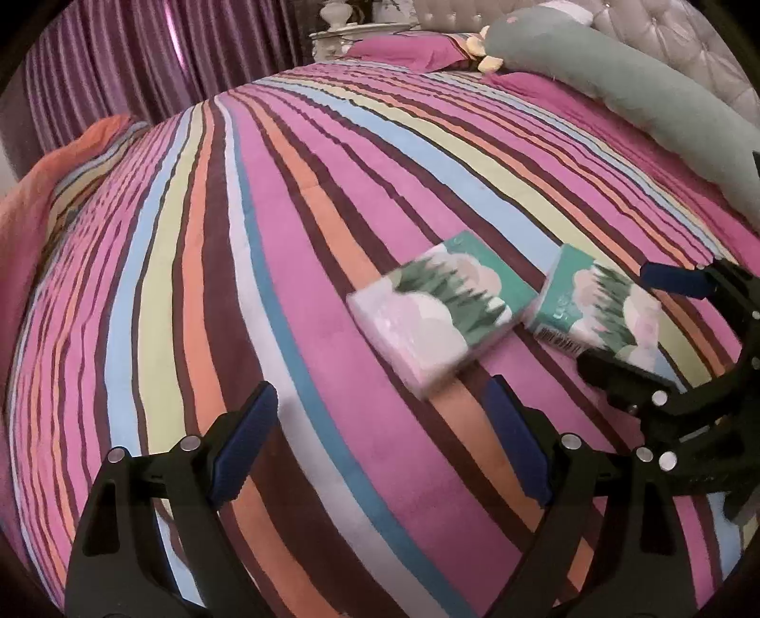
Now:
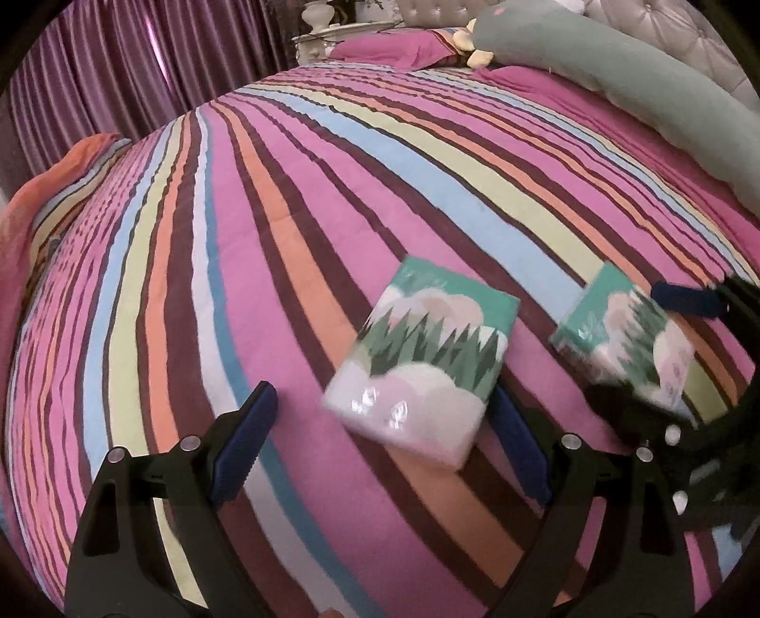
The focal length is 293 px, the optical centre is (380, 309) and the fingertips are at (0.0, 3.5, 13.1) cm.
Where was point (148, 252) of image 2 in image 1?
[182, 212]
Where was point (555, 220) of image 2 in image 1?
[546, 201]
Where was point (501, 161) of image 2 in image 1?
[502, 154]
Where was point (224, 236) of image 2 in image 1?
[258, 198]
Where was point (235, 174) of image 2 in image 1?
[264, 152]
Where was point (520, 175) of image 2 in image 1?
[517, 165]
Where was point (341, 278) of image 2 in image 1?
[364, 231]
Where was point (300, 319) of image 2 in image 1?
[330, 260]
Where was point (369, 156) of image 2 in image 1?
[386, 143]
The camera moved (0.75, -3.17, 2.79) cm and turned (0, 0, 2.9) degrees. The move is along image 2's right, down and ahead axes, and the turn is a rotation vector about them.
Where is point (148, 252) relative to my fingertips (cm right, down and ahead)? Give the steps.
Match in image 1: (182, 212)
Lens distortion: too large to triangulate
Estimated depth: about 18.6 cm
Right of the camera: about -19.5 cm
Down from the camera: about -4.8 cm
From the fingertips = (right, down, depth) - fingertips = (-19.5, -4.8, 18.6) - (0.0, 3.5, 13.1) = (-19.5, -8.3, 5.5) cm
Between the fingers? no
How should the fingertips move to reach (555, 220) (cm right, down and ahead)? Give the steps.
Match in image 1: (546, 201)
Lens distortion: too large to triangulate
Estimated depth: about 16.2 cm
Right of the camera: about 11.6 cm
Down from the camera: about -5.9 cm
From the fingertips = (right, down, depth) - fingertips = (11.6, -5.9, 16.2) - (0.0, 3.5, 13.1) = (11.6, -9.4, 3.1) cm
Between the fingers? no
